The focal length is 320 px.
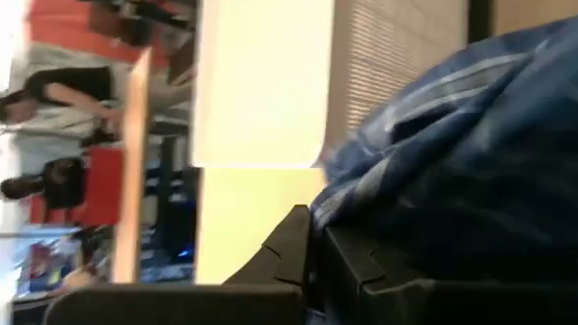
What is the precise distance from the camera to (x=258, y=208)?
2.394 ft

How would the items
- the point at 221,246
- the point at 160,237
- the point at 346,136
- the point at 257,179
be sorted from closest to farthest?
the point at 346,136 → the point at 257,179 → the point at 221,246 → the point at 160,237

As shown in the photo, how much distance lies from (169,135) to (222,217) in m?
2.019

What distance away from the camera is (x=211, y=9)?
48.3 centimetres

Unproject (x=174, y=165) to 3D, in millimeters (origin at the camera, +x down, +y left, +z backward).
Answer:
(26, 979, -2716)

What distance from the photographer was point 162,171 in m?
2.669

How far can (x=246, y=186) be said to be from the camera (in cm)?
78.4

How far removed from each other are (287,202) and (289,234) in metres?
0.559

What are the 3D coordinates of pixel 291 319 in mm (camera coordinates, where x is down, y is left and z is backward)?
(17, 0, -35)

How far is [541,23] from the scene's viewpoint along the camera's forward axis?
0.303 m

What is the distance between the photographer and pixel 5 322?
2177 mm

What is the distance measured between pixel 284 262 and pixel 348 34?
8.33 inches

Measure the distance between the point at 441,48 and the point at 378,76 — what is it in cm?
11.0

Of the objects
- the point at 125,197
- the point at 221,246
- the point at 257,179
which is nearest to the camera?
the point at 257,179

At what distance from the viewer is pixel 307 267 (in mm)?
71

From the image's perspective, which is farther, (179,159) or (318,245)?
(179,159)

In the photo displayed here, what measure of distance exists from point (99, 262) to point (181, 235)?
75.9 centimetres

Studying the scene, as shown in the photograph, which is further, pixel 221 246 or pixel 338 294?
pixel 221 246

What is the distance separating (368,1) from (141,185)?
6.202 feet

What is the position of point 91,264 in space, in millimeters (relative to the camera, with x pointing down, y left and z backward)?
(873, 1694, -2685)

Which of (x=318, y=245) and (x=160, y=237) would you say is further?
(x=160, y=237)

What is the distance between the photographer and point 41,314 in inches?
87.68

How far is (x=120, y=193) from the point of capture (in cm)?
221.1
